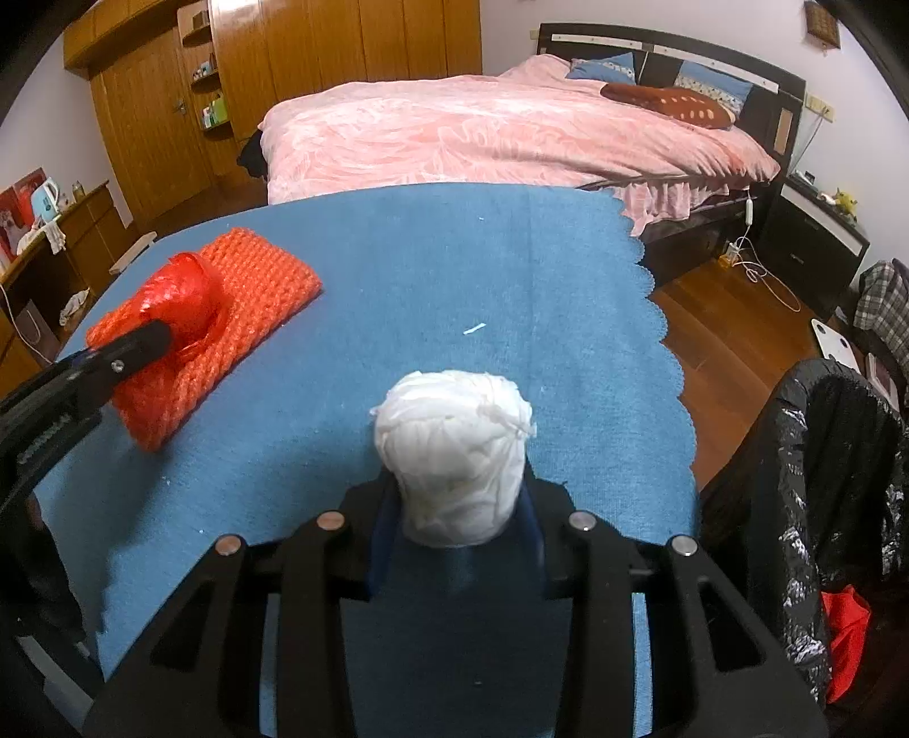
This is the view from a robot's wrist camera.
How much is the width of the white ball?
40 mm

